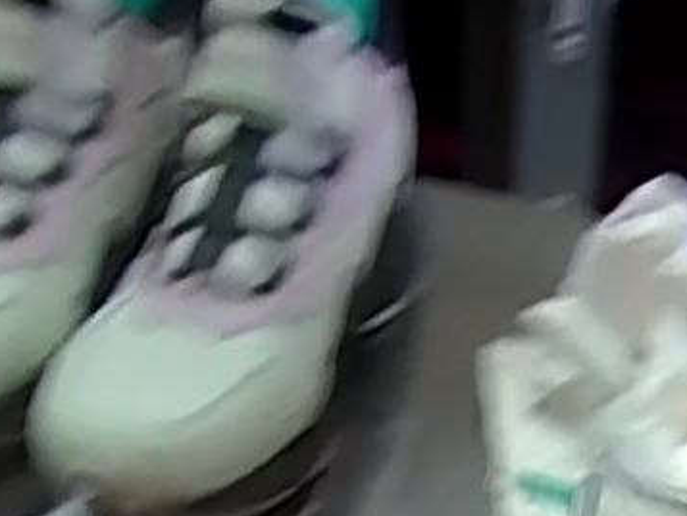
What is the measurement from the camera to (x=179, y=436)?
15.05 inches

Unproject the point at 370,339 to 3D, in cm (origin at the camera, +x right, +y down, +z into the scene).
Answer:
(1.0, 3.2, 50.7)

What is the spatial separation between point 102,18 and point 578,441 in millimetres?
220

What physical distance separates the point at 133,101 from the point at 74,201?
4.7 cm

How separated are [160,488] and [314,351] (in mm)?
65

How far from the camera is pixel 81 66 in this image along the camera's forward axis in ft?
1.522

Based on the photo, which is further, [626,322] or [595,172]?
[595,172]

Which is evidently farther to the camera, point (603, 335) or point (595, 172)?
point (595, 172)

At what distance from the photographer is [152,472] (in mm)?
383

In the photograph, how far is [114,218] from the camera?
18.55 inches

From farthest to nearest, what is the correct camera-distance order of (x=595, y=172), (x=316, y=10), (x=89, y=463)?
1. (x=595, y=172)
2. (x=316, y=10)
3. (x=89, y=463)

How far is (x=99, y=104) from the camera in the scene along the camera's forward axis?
1.536ft

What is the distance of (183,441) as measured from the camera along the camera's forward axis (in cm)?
38.3

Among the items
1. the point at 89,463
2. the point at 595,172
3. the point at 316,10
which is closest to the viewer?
the point at 89,463

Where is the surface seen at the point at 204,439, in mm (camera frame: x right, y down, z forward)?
(-40, 53, 384)

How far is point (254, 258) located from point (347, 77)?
7.3 centimetres

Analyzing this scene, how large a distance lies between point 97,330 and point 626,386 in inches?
6.57

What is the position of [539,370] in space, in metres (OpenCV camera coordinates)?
(0.067, 0.039, 0.449)

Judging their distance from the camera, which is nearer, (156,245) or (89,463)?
(89,463)

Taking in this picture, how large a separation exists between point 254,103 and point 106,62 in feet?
0.245

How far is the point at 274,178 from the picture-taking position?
428 millimetres

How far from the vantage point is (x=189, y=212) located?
437mm

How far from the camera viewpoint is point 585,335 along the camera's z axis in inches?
16.13
